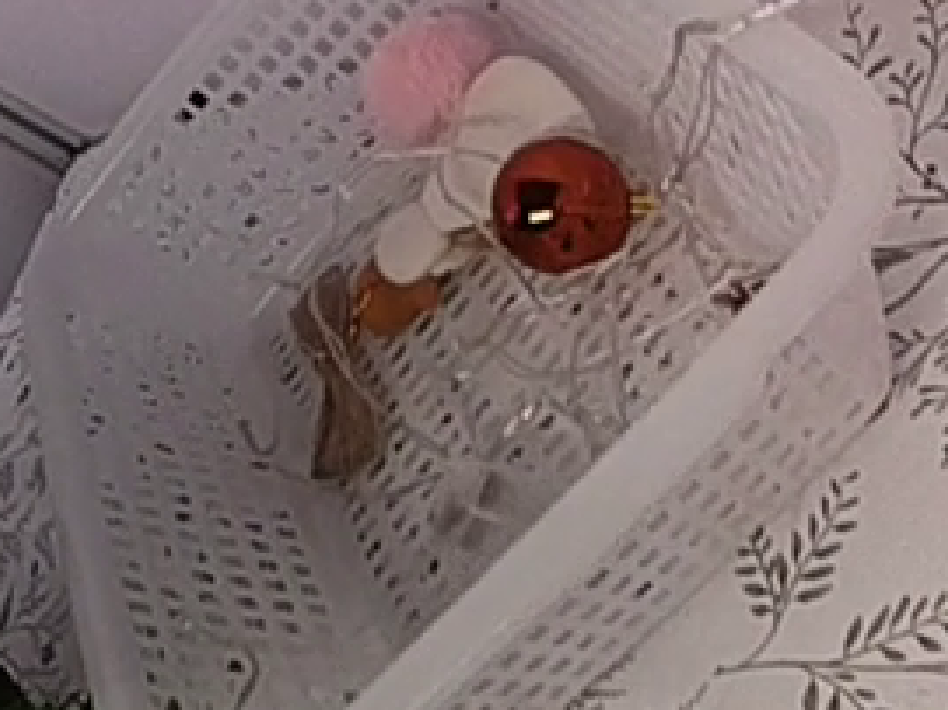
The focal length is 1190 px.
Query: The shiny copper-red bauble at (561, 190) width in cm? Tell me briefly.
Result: Around 4.6 centimeters across.
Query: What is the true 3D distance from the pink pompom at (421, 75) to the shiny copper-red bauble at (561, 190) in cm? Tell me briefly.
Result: The distance is about 11.8 centimeters.
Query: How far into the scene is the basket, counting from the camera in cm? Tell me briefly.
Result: 41.0 centimeters, roughly.
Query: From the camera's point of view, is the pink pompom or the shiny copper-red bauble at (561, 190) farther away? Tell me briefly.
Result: The pink pompom, by depth.
